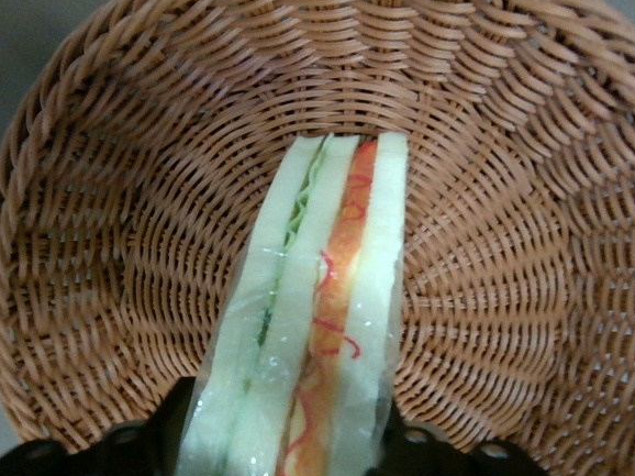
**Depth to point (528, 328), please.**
Point (528, 328) sits about 0.203 m away.

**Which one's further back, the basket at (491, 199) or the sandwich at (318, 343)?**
The more distant is the basket.

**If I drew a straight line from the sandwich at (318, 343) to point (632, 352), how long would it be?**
Looks like 0.144 m.

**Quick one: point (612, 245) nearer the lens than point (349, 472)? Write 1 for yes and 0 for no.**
0

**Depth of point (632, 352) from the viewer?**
Depth: 0.178 m.

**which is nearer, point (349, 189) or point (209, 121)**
I'd say point (349, 189).

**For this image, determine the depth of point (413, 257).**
Roughly 0.201 m from the viewpoint.

